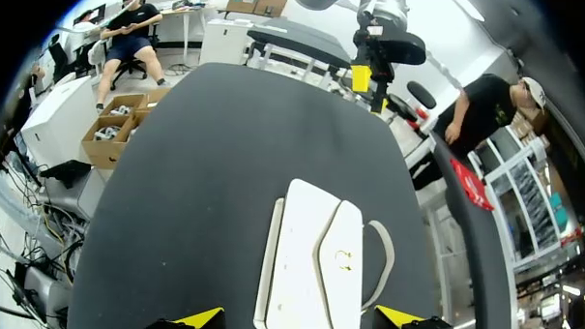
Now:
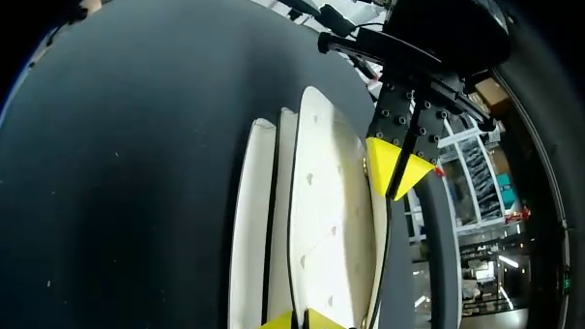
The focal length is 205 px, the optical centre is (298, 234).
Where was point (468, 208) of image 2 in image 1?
[528, 239]
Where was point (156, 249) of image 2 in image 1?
[228, 261]
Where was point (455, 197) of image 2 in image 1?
[517, 230]
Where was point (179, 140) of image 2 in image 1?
[242, 208]
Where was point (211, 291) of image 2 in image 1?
[253, 286]
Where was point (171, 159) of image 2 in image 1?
[238, 218]
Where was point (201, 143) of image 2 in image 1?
[254, 209]
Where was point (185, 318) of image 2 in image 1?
[236, 297]
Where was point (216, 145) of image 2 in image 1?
[263, 210]
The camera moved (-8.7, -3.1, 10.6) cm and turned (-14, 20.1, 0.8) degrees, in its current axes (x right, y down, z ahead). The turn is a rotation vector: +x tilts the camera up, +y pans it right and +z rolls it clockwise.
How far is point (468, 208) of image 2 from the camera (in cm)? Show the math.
Match in image 1: (528, 239)
Lens distortion: too large to triangulate
Estimated depth ≈ 215.5 cm
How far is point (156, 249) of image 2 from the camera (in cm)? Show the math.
Match in image 1: (228, 261)
Lens distortion: too large to triangulate
Estimated depth ≈ 10.9 cm
